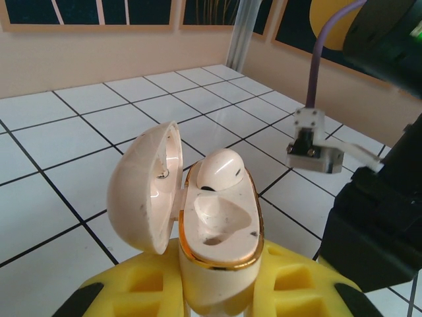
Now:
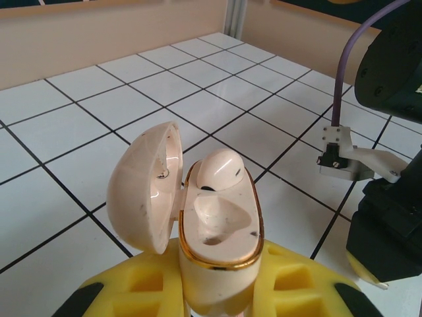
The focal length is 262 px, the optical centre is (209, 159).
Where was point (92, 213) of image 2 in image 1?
[86, 222]
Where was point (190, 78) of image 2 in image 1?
[191, 103]
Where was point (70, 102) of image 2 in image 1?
[75, 114]
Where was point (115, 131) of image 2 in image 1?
[116, 145]
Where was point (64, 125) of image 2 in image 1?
[66, 136]
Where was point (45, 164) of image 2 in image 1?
[44, 171]
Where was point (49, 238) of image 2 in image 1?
[40, 243]
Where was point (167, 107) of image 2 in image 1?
hidden
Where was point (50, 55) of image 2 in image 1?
[61, 70]
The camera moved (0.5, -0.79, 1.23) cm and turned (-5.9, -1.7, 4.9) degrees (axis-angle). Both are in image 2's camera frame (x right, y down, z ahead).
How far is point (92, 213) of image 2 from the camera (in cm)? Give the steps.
Match in image 1: (86, 222)
Lens distortion: small
Without the rotation = (86, 222) rotated by (5.9, 1.7, -4.9) degrees = (102, 203)
Parallax in x = 102 − 92 = 10 px
Pixels from centre = 102 − 209 = -107 px
Depth = (focal length × move right − pixels from centre × move ahead) / parallax = (262 × 0.5 − (-107) × 1.23) / 10 = (131 − (-131.61)) / 10 = 262.61 / 10 = 26.3 cm
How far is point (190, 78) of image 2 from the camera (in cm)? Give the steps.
Match in image 1: (191, 103)
Lens distortion: small
Without the rotation = (191, 103) rotated by (5.9, 1.7, -4.9) degrees = (192, 76)
Parallax in x = 192 − 190 = 2 px, too small to triangulate
Estimated depth ≈ 52.2 cm
